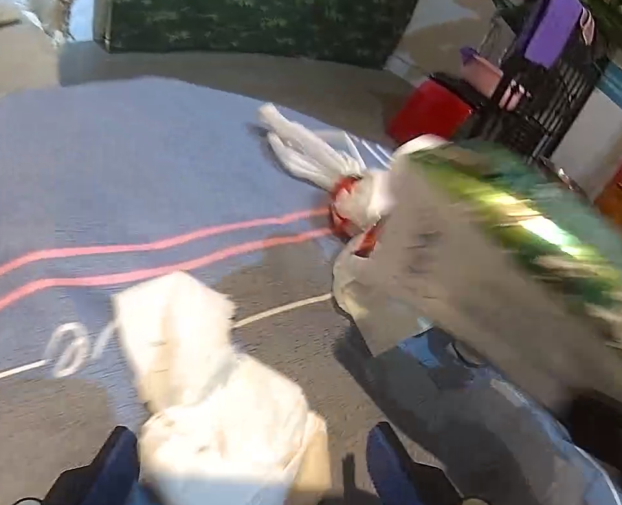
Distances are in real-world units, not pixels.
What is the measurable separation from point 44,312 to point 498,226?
15.1cm

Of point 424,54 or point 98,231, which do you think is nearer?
point 98,231

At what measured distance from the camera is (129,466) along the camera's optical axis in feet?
0.288

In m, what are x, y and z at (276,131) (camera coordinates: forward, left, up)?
(0.232, 0.019, 0.073)

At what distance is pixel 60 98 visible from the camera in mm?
229

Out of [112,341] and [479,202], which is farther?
[112,341]

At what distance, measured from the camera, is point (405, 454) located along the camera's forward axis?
0.093 m

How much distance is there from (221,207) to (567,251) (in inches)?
6.11

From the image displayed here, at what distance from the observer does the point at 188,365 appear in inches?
4.66

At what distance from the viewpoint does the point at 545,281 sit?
8.1 cm

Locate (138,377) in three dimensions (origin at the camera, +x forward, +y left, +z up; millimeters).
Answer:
(118, 57, -40)

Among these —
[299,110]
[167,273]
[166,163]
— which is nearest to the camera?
[167,273]

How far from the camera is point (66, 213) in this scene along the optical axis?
0.160m

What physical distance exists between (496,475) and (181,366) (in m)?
0.139

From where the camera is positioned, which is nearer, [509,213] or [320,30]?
[509,213]

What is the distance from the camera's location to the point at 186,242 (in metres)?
0.170

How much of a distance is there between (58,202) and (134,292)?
7.1cm

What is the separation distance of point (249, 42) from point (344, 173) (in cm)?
199.4

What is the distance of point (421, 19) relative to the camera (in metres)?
2.284

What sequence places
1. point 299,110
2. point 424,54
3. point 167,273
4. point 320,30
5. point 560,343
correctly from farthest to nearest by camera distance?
point 424,54 > point 320,30 > point 299,110 > point 167,273 > point 560,343

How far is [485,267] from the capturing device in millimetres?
90

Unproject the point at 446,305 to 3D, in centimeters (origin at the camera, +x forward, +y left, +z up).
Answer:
(9.8, -3.5, -1.2)
